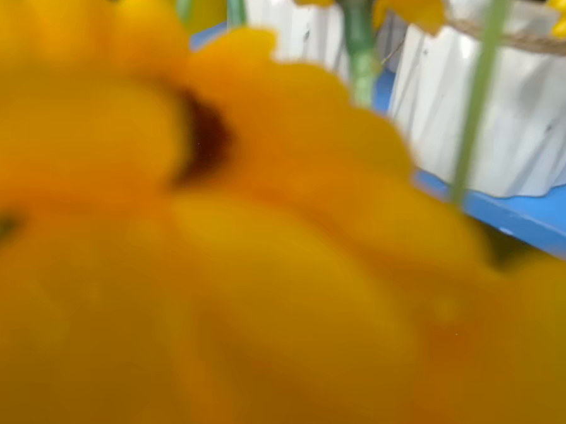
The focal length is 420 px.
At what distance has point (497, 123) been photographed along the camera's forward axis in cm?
18.5

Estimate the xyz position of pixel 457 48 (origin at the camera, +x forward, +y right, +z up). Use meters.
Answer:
(0.195, 0.076, 0.069)

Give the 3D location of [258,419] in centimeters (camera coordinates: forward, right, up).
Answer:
(3.6, -0.2, -1.6)

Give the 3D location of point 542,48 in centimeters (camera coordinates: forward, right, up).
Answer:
(16.6, 9.5, 5.8)

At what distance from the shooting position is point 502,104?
0.589 ft

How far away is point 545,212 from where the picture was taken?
8.00 inches

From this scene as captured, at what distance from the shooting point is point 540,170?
0.642 ft

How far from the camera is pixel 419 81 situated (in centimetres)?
22.0

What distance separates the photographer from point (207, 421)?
3.6cm

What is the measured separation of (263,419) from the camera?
3.7 centimetres

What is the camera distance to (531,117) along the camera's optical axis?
0.590 ft

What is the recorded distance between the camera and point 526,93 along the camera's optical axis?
17.4 centimetres
